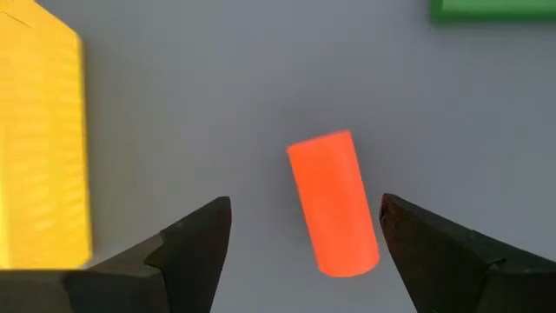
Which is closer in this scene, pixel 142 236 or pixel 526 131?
pixel 526 131

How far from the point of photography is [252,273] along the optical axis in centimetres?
16.1

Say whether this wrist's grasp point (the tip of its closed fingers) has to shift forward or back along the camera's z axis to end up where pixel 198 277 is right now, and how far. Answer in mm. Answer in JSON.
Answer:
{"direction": "back", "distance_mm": 35}

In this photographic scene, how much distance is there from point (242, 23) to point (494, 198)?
0.513 feet

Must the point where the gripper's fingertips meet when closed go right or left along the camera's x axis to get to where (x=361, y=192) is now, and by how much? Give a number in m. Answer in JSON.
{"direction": "right", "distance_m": 0.027}

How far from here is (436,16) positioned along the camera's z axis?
128 millimetres

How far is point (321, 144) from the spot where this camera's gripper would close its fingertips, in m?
0.029

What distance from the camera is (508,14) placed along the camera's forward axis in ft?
0.399

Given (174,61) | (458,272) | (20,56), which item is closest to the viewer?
(458,272)

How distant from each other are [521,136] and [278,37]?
5.10 inches

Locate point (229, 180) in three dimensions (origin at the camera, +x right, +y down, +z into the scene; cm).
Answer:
(-2.8, 1.2, 15.5)

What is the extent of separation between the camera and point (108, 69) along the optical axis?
0.154m

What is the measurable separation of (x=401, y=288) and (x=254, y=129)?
0.388 ft

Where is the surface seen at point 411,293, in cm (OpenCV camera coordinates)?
(4.0, 4.1, 8.5)

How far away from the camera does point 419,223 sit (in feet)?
0.257

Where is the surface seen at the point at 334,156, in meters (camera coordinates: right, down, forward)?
(0.023, -0.001, 0.122)

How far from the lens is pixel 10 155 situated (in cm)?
11.6

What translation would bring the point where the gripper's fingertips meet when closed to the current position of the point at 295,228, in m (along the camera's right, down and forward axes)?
(-0.002, 0.019, 0.045)

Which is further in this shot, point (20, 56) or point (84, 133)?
point (84, 133)

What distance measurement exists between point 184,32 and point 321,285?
15.6 cm

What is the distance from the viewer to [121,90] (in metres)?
0.154

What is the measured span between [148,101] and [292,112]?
79 mm

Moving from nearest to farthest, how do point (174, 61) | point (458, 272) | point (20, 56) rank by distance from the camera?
point (458, 272) → point (20, 56) → point (174, 61)

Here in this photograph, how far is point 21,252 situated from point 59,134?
0.056 m

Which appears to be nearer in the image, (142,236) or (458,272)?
(458,272)

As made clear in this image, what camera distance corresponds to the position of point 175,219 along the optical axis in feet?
0.529

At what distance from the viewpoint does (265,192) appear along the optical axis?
0.504 feet
